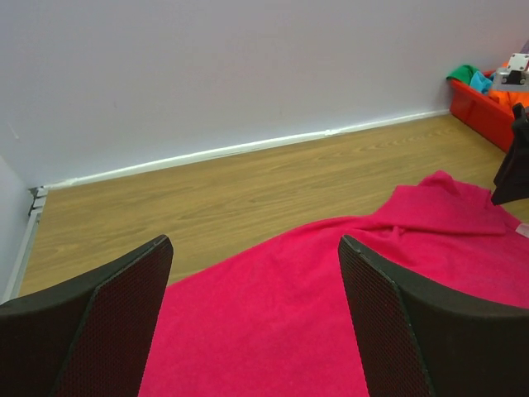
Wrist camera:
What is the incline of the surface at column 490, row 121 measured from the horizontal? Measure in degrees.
80°
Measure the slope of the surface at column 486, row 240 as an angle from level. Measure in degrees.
1°
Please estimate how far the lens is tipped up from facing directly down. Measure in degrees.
46°
